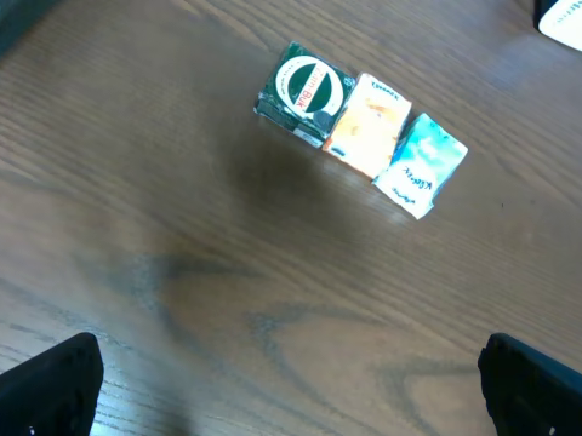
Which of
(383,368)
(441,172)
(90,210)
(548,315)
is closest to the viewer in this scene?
(90,210)

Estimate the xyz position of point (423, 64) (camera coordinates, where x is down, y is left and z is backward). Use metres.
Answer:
(-0.151, -0.130, -0.386)

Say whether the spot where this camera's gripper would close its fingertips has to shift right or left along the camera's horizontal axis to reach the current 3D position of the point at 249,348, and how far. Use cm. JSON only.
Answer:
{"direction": "left", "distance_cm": 2.7}

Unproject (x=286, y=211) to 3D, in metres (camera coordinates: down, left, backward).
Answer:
(-0.005, 0.003, -0.305)

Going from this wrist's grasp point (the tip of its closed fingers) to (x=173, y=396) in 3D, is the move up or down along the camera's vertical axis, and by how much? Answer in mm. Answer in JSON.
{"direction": "down", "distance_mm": 81}

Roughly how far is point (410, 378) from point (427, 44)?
1.036ft

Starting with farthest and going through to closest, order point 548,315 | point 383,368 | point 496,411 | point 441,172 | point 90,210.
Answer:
point 548,315 → point 441,172 → point 383,368 → point 90,210 → point 496,411

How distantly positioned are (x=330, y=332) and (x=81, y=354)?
0.736 ft

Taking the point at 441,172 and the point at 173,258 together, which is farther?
the point at 441,172

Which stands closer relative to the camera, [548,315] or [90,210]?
[90,210]

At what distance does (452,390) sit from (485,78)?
0.308m

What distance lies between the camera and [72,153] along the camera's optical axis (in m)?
0.267

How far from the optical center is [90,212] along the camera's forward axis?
26.1 cm

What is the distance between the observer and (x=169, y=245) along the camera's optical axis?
272mm

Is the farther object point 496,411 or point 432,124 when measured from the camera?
point 432,124

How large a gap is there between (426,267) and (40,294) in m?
0.284

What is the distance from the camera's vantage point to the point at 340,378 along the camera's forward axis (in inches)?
11.26

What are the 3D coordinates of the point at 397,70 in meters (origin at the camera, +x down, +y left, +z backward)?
(-0.140, -0.101, -0.374)

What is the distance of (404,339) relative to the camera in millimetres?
309

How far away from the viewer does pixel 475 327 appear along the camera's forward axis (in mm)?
332

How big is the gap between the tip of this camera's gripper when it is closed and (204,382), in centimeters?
18.7

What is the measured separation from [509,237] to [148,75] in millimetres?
344

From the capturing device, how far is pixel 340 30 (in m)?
0.365

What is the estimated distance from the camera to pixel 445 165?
0.323 m

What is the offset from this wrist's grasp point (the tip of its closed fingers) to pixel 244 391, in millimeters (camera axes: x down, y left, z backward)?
(83, 30, -169)

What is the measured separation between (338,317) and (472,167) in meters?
0.198

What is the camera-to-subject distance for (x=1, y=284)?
23.6cm
